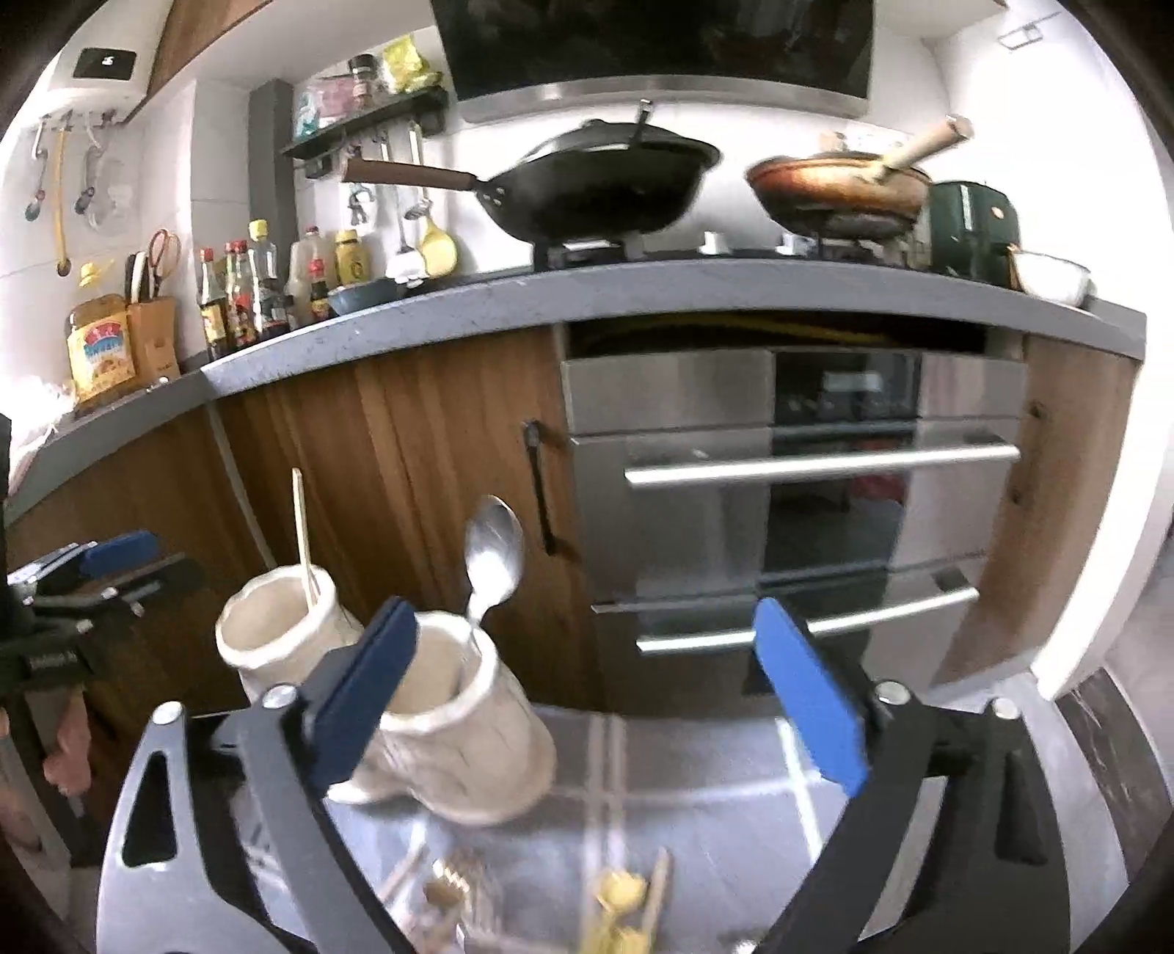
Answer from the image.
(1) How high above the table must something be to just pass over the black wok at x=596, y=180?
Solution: 47.5 cm
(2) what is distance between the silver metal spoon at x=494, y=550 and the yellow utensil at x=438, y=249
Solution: 86.4 cm
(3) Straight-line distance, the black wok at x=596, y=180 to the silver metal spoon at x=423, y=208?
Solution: 48.8 cm
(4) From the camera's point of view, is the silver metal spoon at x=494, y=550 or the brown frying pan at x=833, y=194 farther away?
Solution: the brown frying pan
